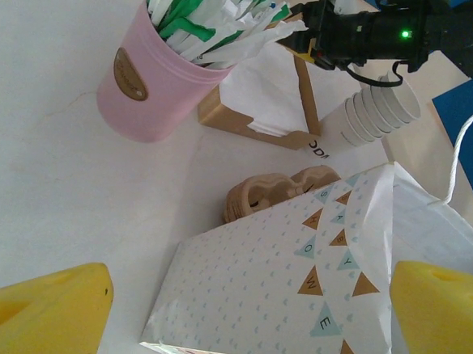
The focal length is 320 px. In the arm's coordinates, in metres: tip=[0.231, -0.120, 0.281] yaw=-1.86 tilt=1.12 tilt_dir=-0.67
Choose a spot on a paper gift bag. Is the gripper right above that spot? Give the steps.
Paper gift bag: at (289, 279)
Going straight down, the gripper lands at: (65, 325)
Error right in the picture ≈ 0.077 m
Error up in the picture ≈ 0.018 m
Picture right, in the arm's axes = (cos(yaw), sin(yaw)) = (cos(-1.86), sin(-1.86)) = (-0.285, -0.958)
Picture up, in the arm's axes = (-sin(yaw), cos(yaw)) = (0.958, -0.285)
Move = error right × picture right + error up × picture up = 0.077 × (-0.285, -0.958) + 0.018 × (0.958, -0.285) = (-0.005, -0.079) m
New position = tip + move = (0.231, -0.120) + (-0.005, -0.079) = (0.226, -0.199) m
Distance to move = √((-0.005)² + (-0.079)²) = 0.079 m
Lined up (within 0.02 m)? 0.079 ≥ 0.02, so no
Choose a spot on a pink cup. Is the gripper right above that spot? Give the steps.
Pink cup: at (151, 87)
Going straight down, the gripper lands at: (65, 325)
Error right in the picture ≈ 0.003 m
Error up in the picture ≈ 0.202 m
Picture right, in the arm's axes = (cos(yaw), sin(yaw)) = (cos(-1.86), sin(-1.86)) = (-0.285, -0.958)
Picture up, in the arm's axes = (-sin(yaw), cos(yaw)) = (0.958, -0.285)
Move = error right × picture right + error up × picture up = 0.003 × (-0.285, -0.958) + 0.202 × (0.958, -0.285) = (0.193, -0.060) m
New position = tip + move = (0.231, -0.120) + (0.193, -0.060) = (0.424, -0.180) m
Distance to move = √(0.193² + (-0.060)²) = 0.202 m
Lined up (within 0.02 m)? 0.202 ≥ 0.02, so no
